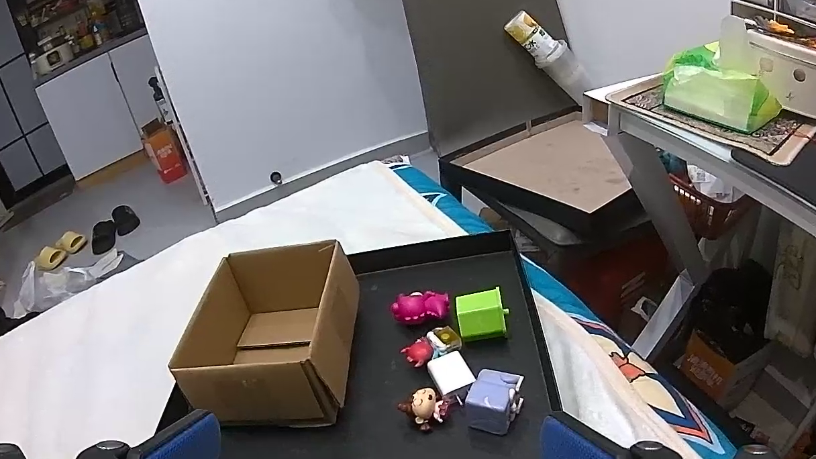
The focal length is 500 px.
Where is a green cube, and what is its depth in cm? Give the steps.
Position in the image: (480, 315)
Edges: (456, 322), (508, 310)
Size in the image = sqrt((508 - 456)**2 + (322 - 310)**2) = 53 px
Real size ~ 5.6 cm
Depth = focal length * real size / size in the image = 500 * 5.6 / 53 = 52.8 cm
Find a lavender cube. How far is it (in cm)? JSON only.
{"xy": [492, 398], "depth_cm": 43.5}
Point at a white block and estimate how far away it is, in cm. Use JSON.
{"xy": [450, 373], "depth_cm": 49.8}
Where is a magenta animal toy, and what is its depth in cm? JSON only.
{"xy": [419, 306], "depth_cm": 57.0}
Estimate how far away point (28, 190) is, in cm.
290.3
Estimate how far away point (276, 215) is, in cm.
87.8
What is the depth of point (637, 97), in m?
0.436
